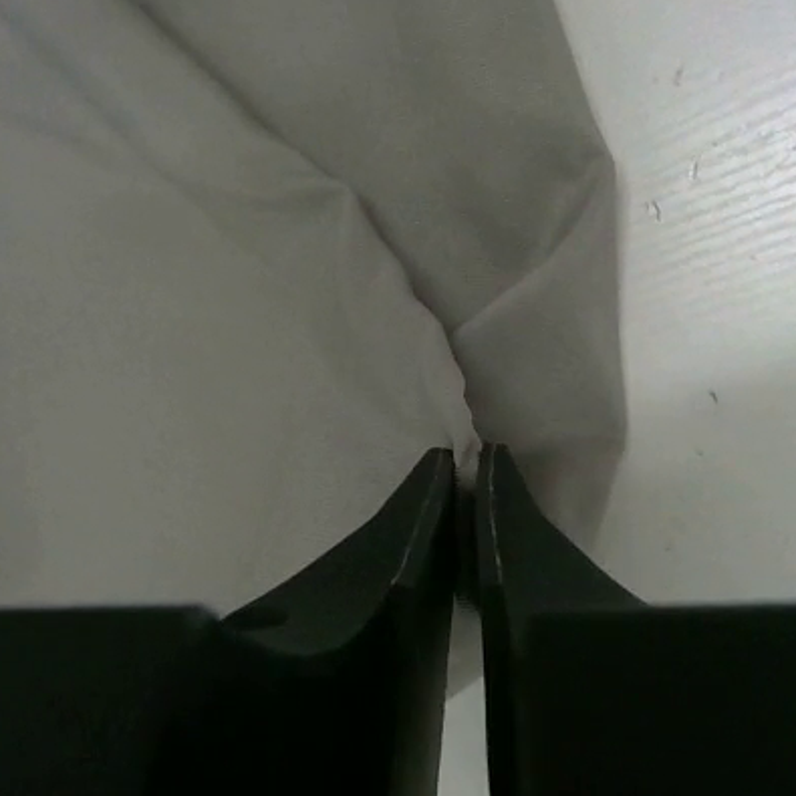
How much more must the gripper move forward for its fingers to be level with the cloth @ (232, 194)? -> 8.4 centimeters
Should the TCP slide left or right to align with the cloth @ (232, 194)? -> Left
